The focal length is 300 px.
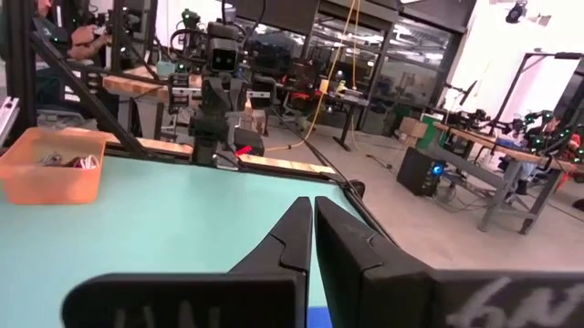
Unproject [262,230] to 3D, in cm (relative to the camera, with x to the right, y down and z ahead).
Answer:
(-4.9, 12.2, 53.0)

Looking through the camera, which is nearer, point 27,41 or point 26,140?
point 26,140

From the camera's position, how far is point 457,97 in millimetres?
3915

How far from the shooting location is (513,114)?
3.409 m

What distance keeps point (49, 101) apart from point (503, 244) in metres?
3.490

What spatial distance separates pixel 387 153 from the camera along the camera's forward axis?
4520 mm

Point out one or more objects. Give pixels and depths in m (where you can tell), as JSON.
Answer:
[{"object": "cables", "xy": [78, 163]}, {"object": "tray", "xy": [46, 178], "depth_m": 0.441}]

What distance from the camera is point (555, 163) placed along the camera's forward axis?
272.8 centimetres

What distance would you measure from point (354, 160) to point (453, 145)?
1.185 m

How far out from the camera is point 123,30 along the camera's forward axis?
1.804 meters

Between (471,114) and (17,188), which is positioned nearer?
(17,188)

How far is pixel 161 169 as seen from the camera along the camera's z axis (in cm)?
64.6

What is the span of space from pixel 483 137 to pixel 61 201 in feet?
11.761

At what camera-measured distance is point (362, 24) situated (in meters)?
4.465

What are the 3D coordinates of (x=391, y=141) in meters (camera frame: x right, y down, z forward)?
(1.791, -0.348, 5.198)

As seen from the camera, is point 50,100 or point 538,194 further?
point 538,194

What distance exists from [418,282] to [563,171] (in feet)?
12.166

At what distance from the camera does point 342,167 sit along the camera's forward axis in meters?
3.512
